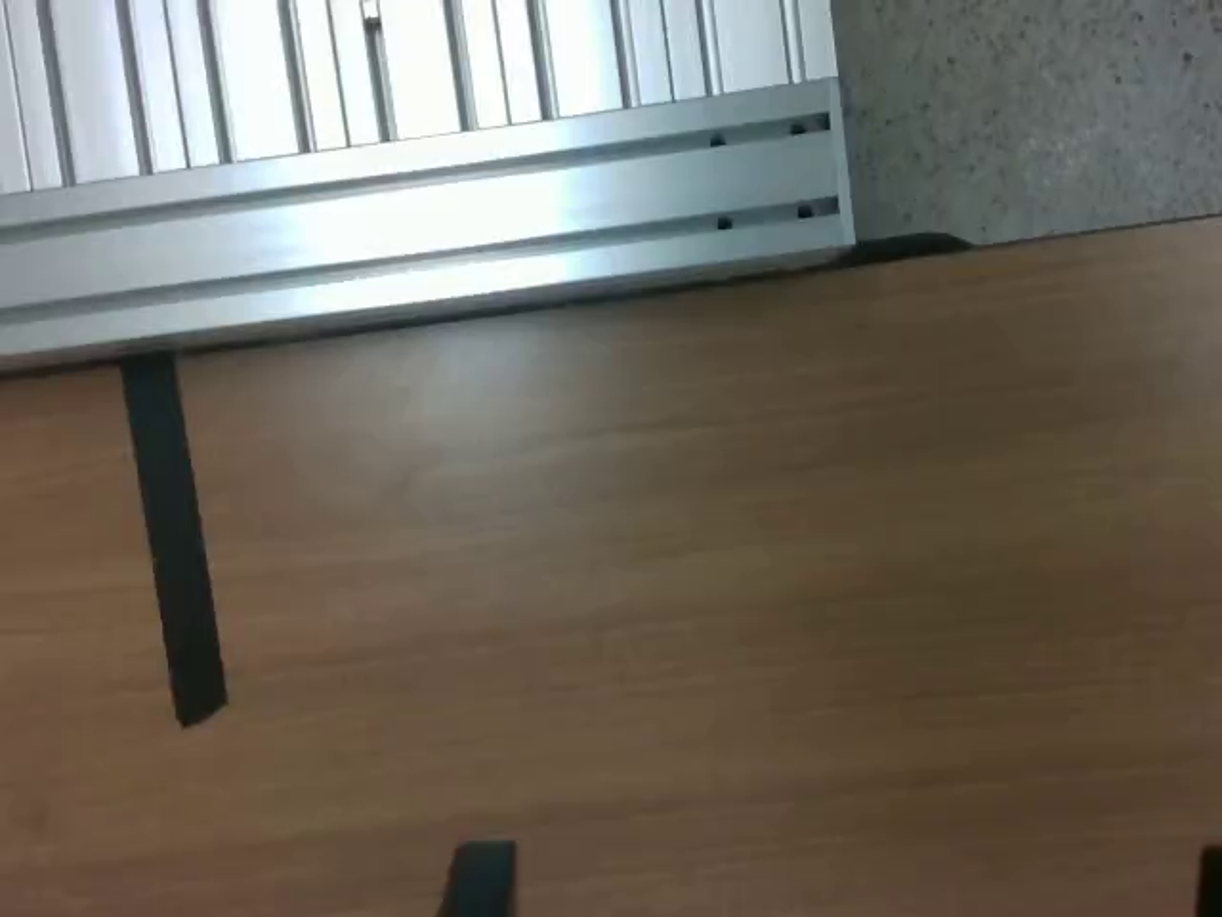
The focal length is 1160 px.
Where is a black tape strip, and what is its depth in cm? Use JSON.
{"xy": [172, 535], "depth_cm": 50.6}
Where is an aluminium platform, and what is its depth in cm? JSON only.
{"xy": [421, 193], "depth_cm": 46.0}
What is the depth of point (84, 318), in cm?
47.8
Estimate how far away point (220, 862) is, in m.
0.512
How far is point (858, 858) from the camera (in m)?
0.499
